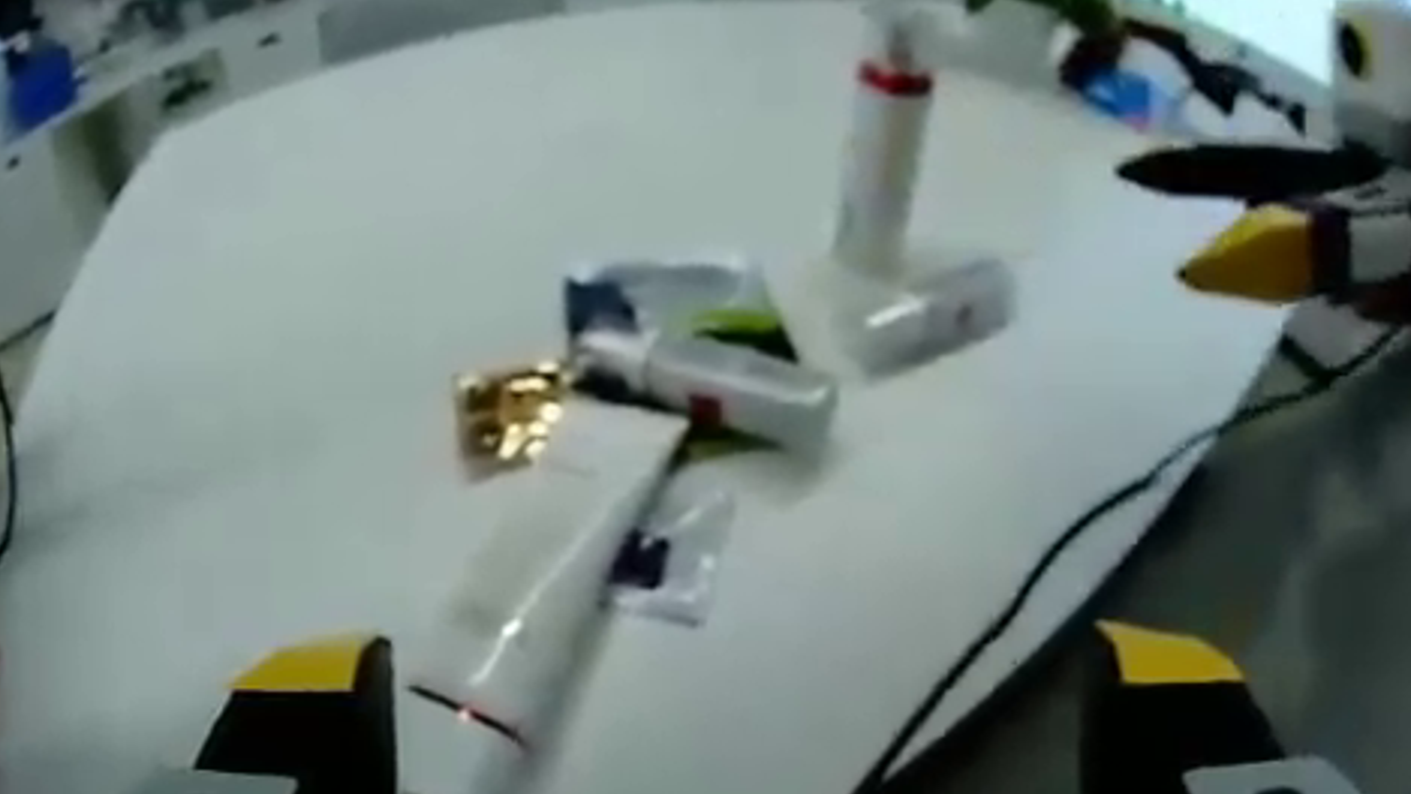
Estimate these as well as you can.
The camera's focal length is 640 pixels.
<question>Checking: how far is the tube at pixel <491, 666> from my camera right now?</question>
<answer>That's 17.9 cm.</answer>
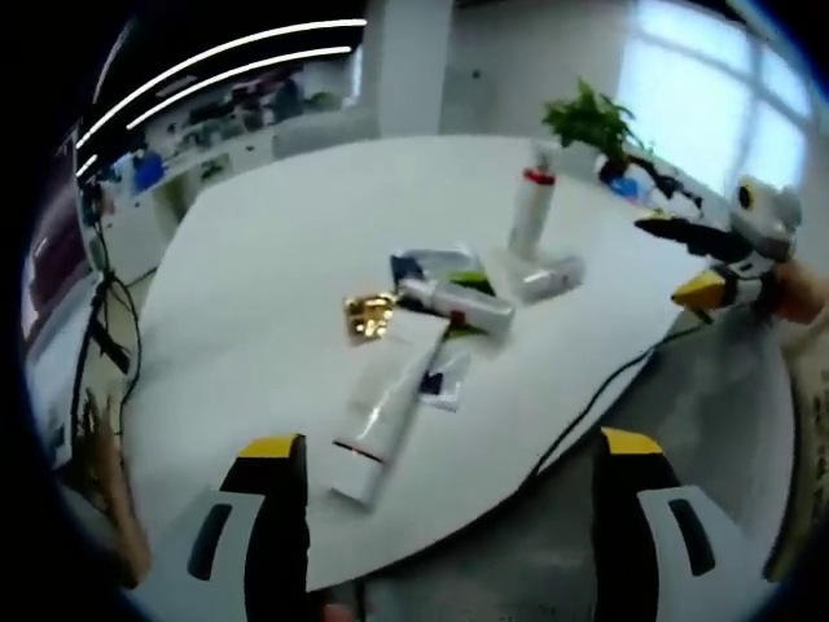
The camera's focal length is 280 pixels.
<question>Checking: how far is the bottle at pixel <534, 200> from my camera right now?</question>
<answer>That's 32.0 cm.</answer>
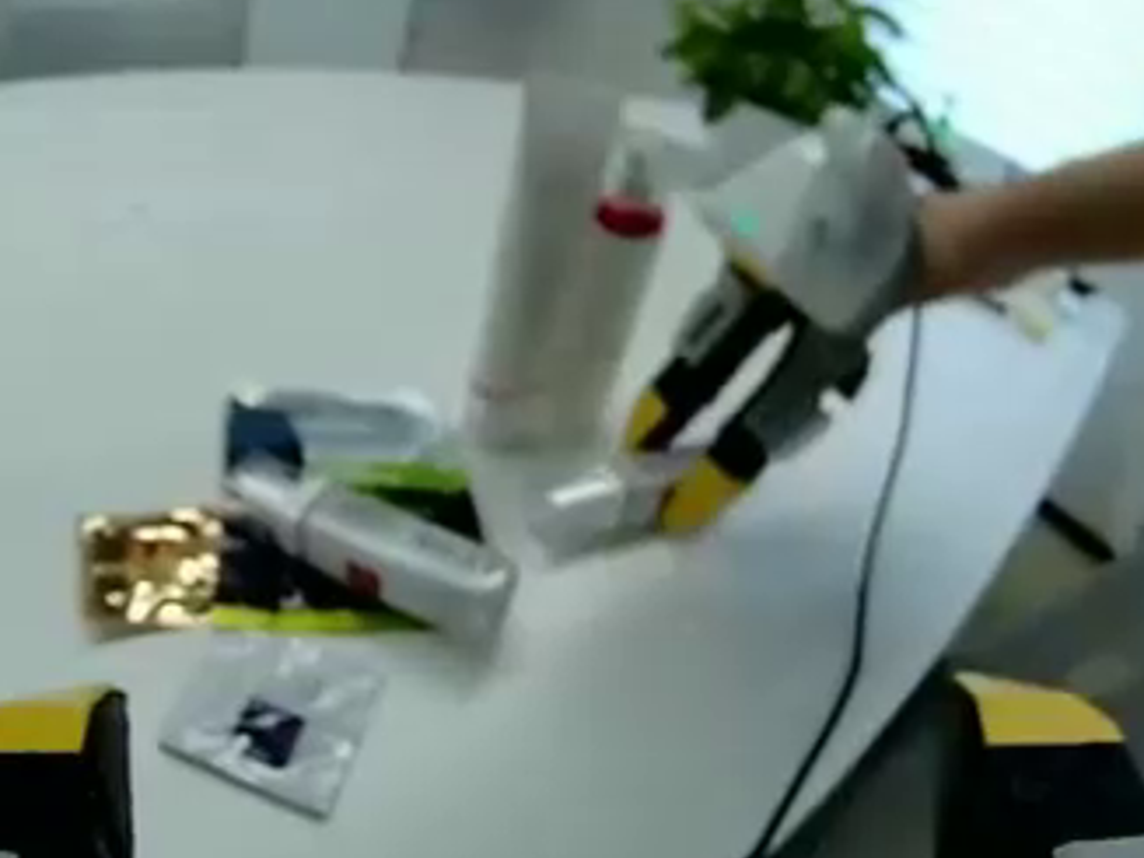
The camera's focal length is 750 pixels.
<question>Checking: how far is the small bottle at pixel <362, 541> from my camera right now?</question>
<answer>That's 26.9 cm.</answer>
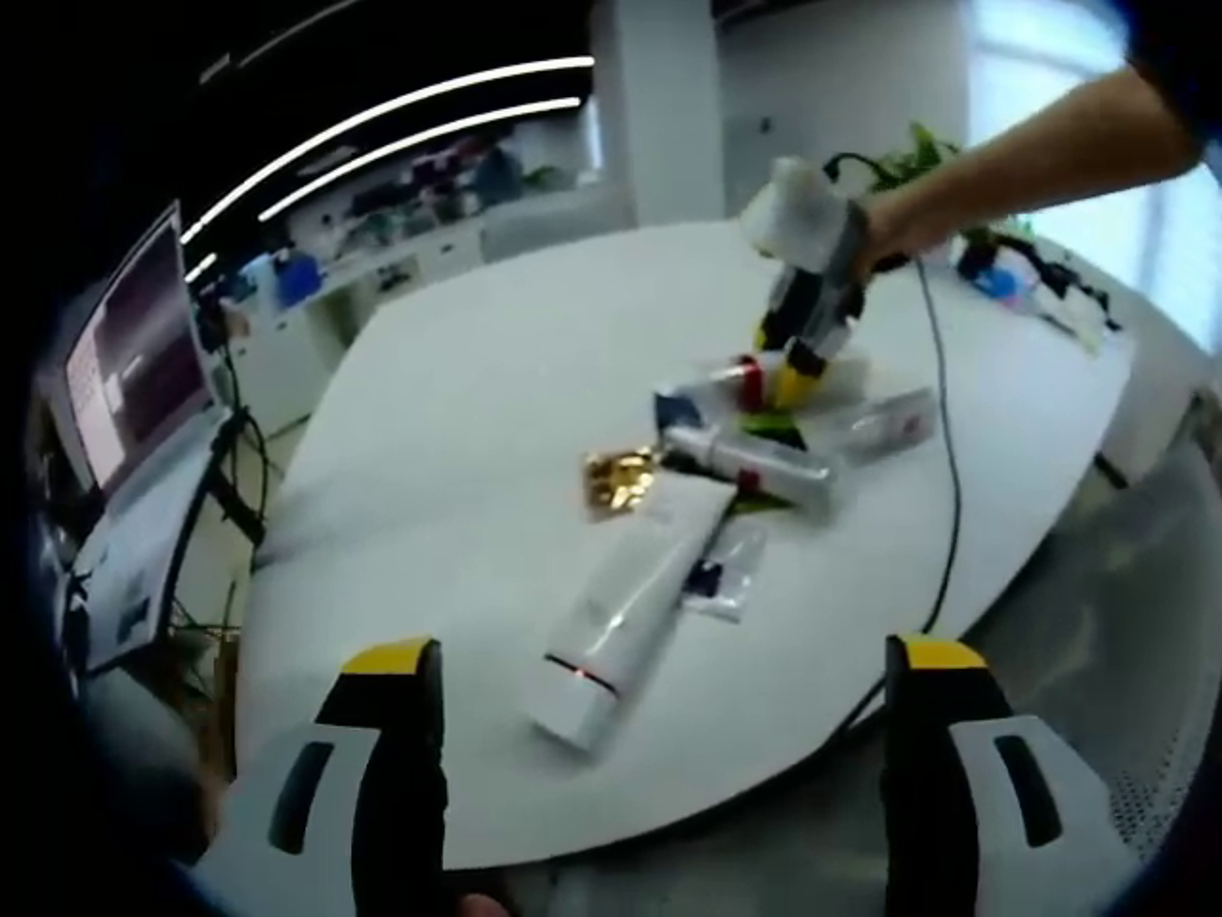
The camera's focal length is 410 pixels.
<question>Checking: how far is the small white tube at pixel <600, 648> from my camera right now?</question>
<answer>That's 18.3 cm.</answer>
